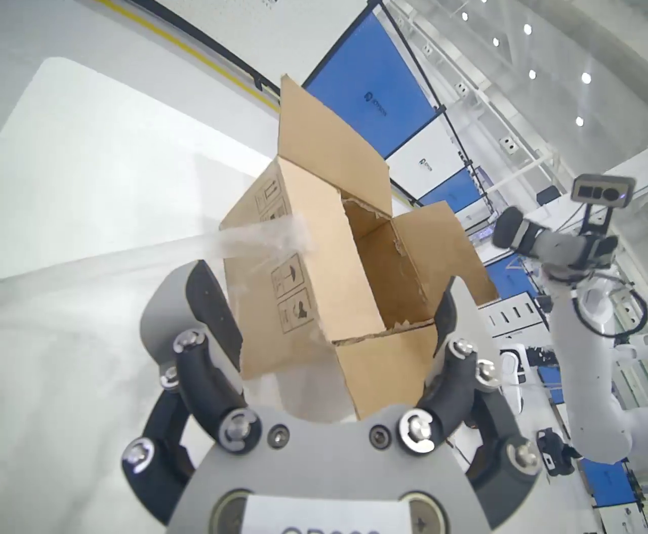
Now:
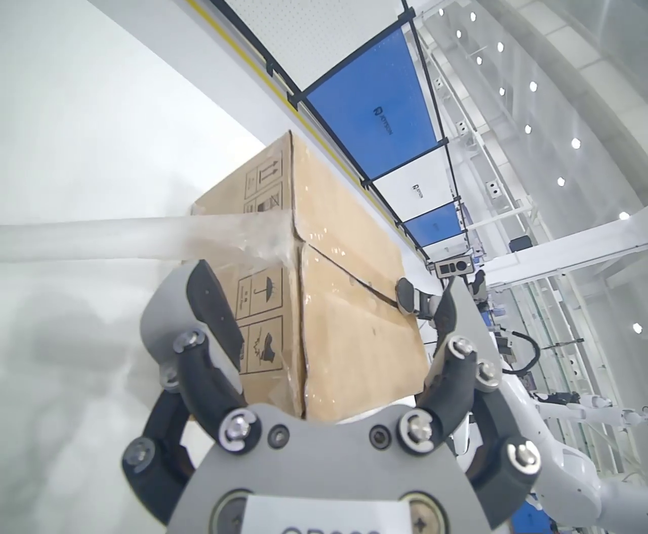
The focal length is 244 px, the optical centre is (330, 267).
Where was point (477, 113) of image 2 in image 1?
[474, 70]
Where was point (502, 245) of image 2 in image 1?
[530, 200]
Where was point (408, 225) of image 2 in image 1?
[423, 201]
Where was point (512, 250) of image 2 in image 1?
[540, 203]
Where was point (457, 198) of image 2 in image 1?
[469, 163]
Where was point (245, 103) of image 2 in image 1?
[244, 122]
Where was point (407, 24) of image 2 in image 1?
[378, 6]
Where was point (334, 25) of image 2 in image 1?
[308, 27]
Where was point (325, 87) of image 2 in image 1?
[313, 87]
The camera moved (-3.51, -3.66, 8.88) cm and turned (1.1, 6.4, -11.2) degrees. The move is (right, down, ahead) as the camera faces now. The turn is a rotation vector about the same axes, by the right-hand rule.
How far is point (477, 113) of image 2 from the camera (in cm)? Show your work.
Same point in image 1: (474, 70)
Lens distortion: too large to triangulate
Depth by eye: about 623.8 cm
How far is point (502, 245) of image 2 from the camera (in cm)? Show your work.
Same point in image 1: (530, 200)
Lens distortion: too large to triangulate
Depth by eye: about 652.6 cm
